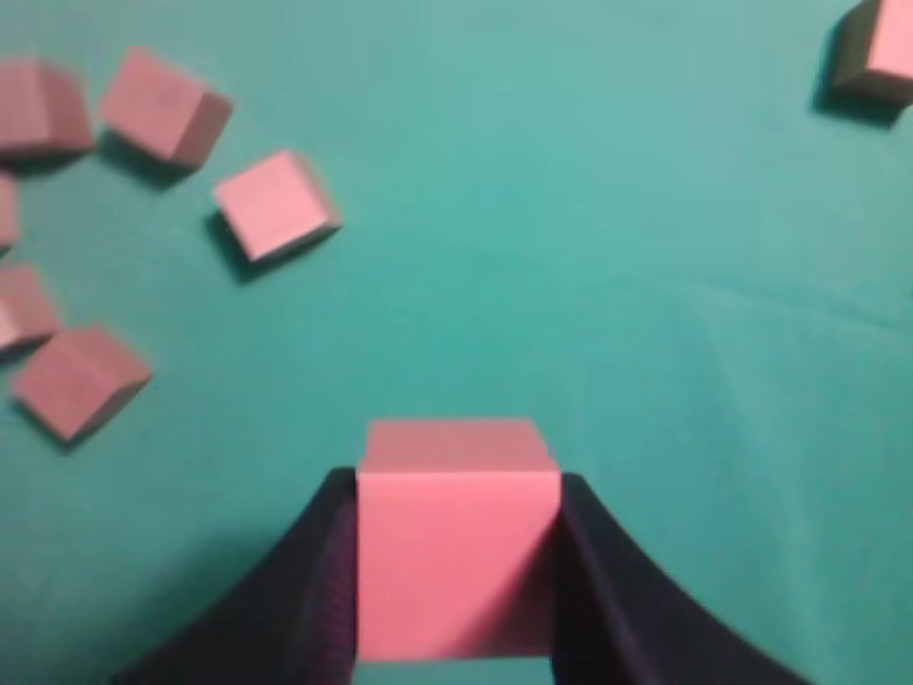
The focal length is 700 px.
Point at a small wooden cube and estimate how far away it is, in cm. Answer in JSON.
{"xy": [30, 320], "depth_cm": 26.3}
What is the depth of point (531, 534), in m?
0.107
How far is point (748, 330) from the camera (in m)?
0.274
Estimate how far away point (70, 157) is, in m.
0.277
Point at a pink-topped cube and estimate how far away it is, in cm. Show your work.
Location: (46, 120)
Opposite edges: (47, 62), (47, 153)
Apparent span = 153 − 62 = 91 px
Actual span ≈ 3.2 cm
Distance from the camera = focal length × actual span ÷ apparent span = 700 × 3.2 ÷ 91 = 24.6 cm
